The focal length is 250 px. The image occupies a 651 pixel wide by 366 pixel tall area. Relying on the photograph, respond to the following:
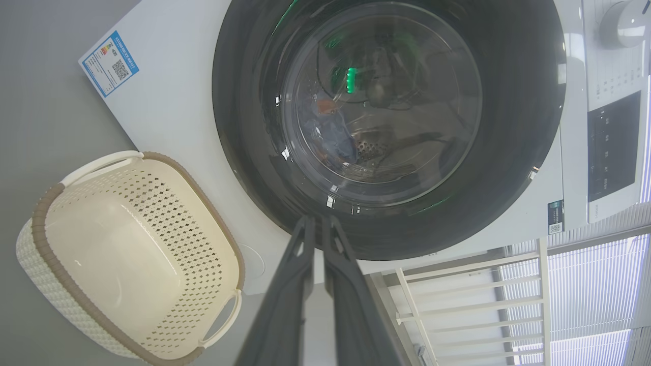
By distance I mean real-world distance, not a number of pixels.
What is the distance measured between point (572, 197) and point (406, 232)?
269 millimetres

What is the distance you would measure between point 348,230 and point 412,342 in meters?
1.330

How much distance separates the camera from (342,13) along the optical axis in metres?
0.366

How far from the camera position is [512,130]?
0.330 meters

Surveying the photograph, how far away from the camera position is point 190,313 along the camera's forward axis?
443mm

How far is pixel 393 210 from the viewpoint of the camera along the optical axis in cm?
45.0

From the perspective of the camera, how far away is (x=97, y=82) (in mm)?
463

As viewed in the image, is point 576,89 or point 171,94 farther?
point 171,94

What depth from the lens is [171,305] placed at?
0.468 m

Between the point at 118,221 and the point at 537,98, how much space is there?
2.250 feet

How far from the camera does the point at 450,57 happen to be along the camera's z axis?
35.2cm

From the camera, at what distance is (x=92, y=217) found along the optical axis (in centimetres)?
40.3

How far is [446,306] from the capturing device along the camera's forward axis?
1304 millimetres

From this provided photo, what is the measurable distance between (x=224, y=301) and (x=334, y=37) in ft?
1.599

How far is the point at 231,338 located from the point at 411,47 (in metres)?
0.721

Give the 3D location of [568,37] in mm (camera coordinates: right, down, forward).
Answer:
(330, -214, 311)

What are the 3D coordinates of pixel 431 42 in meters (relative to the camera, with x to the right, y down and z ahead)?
(0.156, -0.224, 0.355)

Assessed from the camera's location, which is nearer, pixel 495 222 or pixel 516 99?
pixel 516 99

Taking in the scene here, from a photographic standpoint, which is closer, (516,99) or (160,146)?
(516,99)

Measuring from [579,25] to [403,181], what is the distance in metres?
0.320

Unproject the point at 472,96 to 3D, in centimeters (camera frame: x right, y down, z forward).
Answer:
(21.7, -14.5, 35.7)
